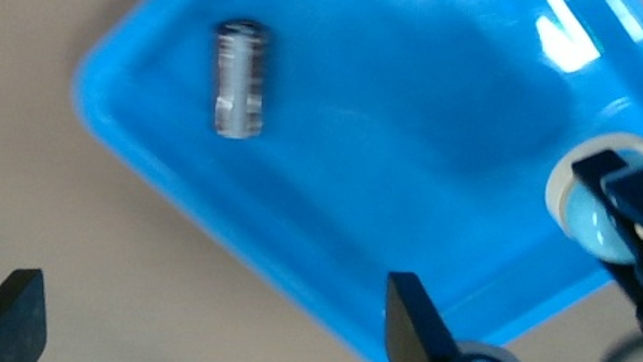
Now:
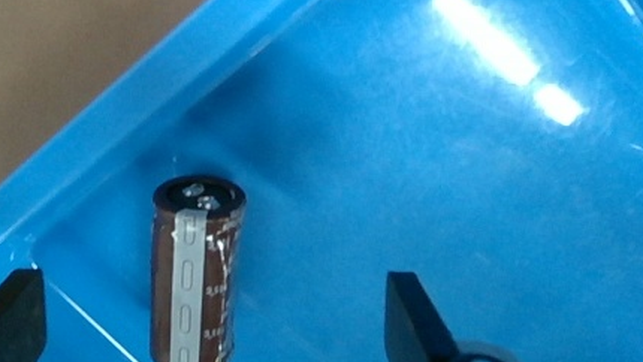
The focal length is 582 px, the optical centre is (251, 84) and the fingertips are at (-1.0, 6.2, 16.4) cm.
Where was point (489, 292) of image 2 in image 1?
[416, 75]
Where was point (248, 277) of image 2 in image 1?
[271, 82]
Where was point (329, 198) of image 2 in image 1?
[320, 27]
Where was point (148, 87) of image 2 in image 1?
out of view
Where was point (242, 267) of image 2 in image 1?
[267, 75]
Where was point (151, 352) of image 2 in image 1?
[212, 130]
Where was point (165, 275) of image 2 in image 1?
[220, 75]
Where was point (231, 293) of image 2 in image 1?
[261, 84]
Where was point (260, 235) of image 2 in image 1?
[277, 55]
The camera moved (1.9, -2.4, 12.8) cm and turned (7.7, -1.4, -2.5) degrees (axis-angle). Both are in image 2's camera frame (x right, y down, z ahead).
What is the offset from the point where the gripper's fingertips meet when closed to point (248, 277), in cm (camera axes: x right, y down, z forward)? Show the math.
In image 1: (271, 82)
Lens distortion: small
With the camera's turn undone = (271, 82) rotated by (-7.7, 1.4, 2.5) degrees = (284, 162)
Parallax in y = 162 - 277 = -115 px
Pixels from centre = 162 - 84 = 78 px
Depth = (focal length × move down - pixels from centre × move ahead) / parallax = (582 × (-2.4) - 78 × 12.8) / (-115) = (-1396.8 - 998.4) / (-115) = -2395.2 / (-115) = 20.8 cm
Right of the camera = (x - centre x) × depth / focal length = (248 - 251) × 20.8 / 582 = -0.1 cm
Down from the camera = (y - centre y) × depth / focal length = (277 - 84) × 20.8 / 582 = 6.9 cm
From the fingertips = (right, down, depth) - fingertips = (-0.1, 6.9, 20.8) - (-1.0, 6.2, 16.4) = (0.9, 0.7, 4.4) cm
Would the fingertips close on that exact spot? no
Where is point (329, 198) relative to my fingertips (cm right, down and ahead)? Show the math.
In image 1: (320, 27)
Lens distortion: small
With the camera's turn undone = (320, 27) rotated by (-7.7, 1.4, 2.5) degrees = (335, 109)
Parallax in y = 109 - 198 = -89 px
Pixels from centre = 109 - 84 = 25 px
Depth = (focal length × move down - pixels from centre × move ahead) / parallax = (582 × (-2.4) - 25 × 12.8) / (-89) = (-1396.8 - 320) / (-89) = -1716.8 / (-89) = 19.3 cm
Right of the camera = (x - centre x) × depth / focal length = (329 - 251) × 19.3 / 582 = 2.6 cm
Down from the camera = (y - centre y) × depth / focal length = (198 - 84) × 19.3 / 582 = 3.8 cm
From the fingertips = (right, down, depth) - fingertips = (2.6, 3.8, 19.3) - (-1.0, 6.2, 16.4) = (3.6, -2.4, 2.9) cm
Would the fingertips close on that exact spot? no
